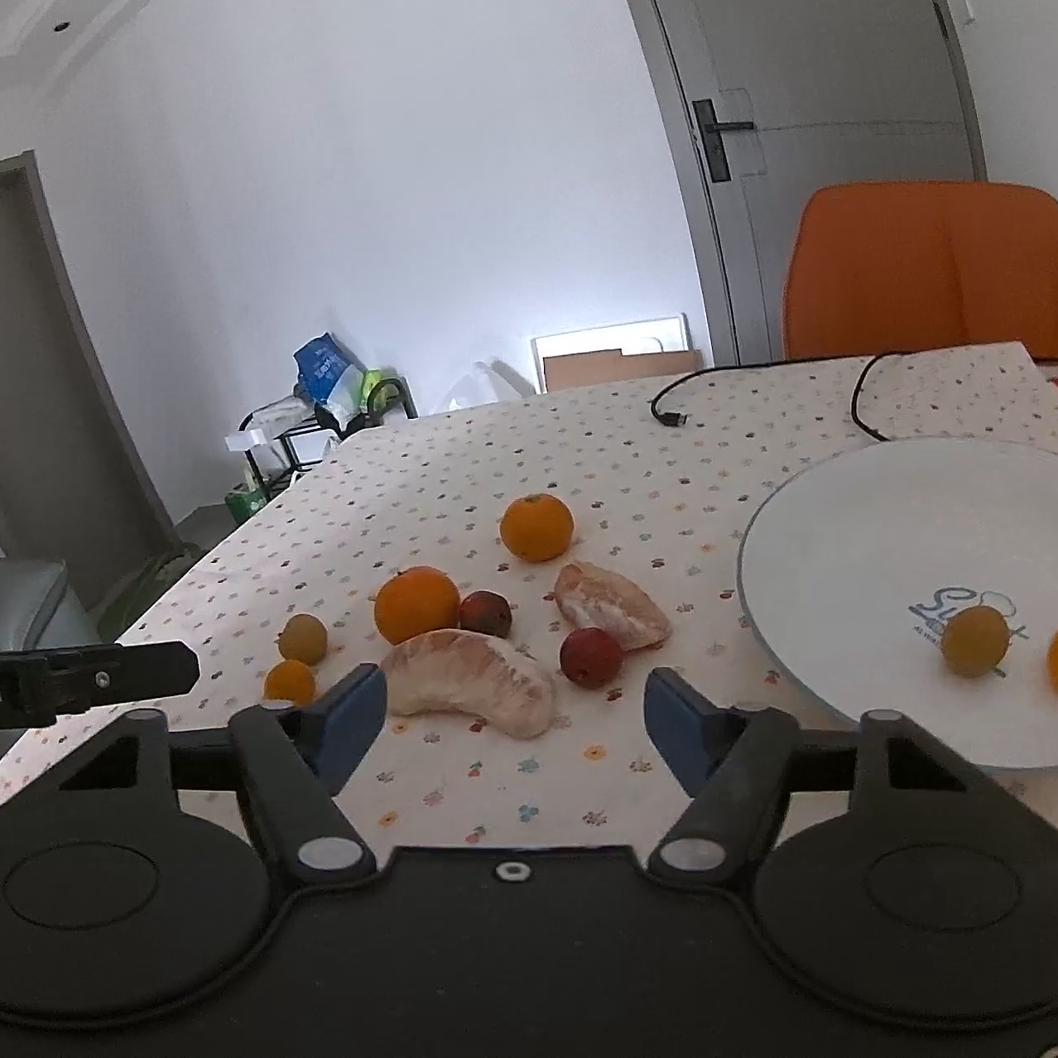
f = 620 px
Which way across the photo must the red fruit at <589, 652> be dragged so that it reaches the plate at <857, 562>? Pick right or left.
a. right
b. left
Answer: a
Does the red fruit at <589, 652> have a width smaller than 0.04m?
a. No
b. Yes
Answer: b
